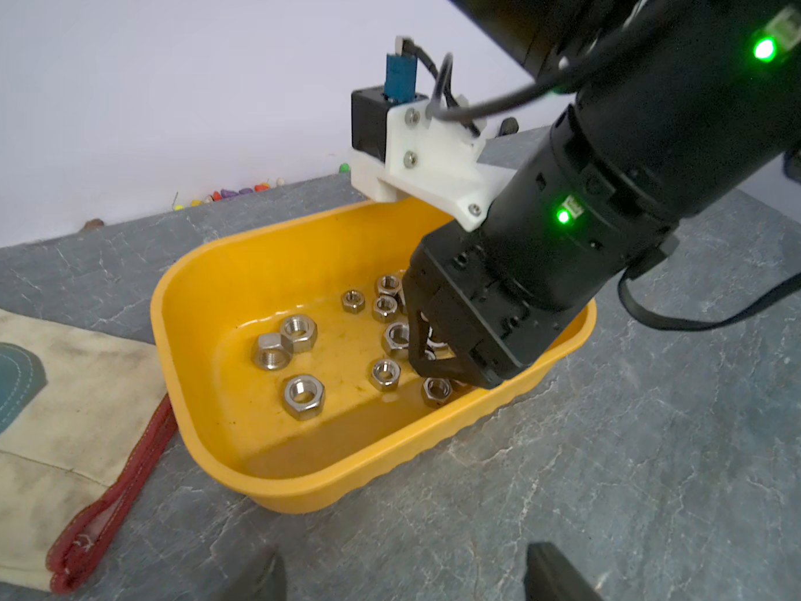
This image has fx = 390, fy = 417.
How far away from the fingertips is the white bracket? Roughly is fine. roughly 6 inches
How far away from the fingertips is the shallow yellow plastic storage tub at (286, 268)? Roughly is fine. roughly 9 inches
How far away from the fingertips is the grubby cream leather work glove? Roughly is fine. roughly 10 inches
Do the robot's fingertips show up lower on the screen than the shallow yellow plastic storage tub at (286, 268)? yes
